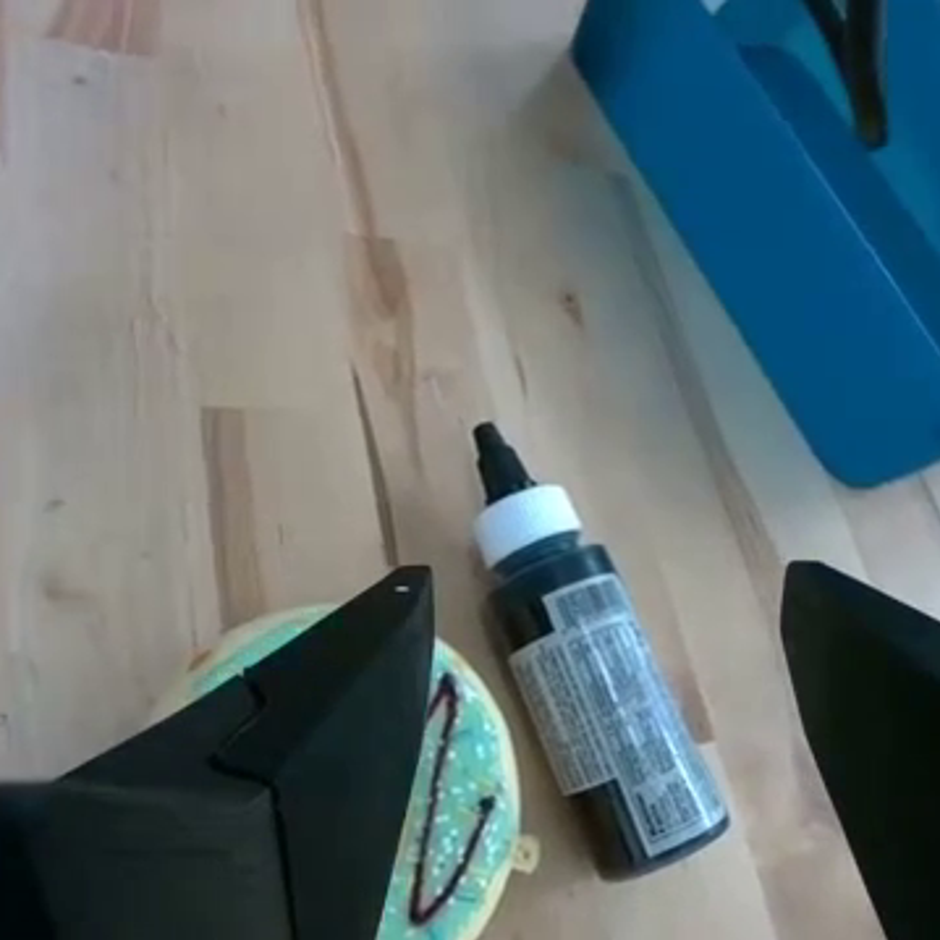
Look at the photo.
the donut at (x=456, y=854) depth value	174 millimeters
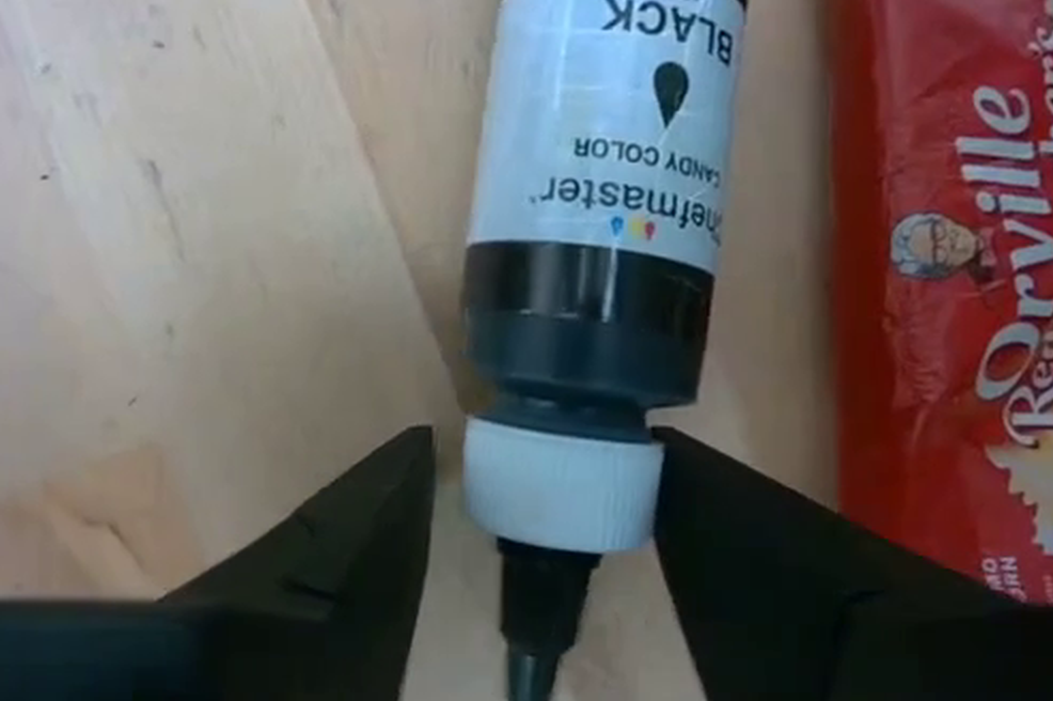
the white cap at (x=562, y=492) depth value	87 millimeters
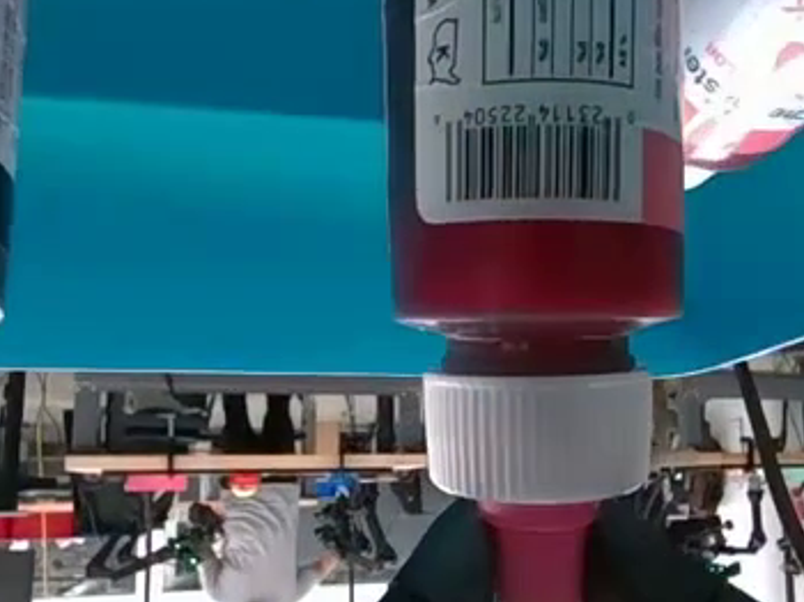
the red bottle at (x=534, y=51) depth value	77 millimeters
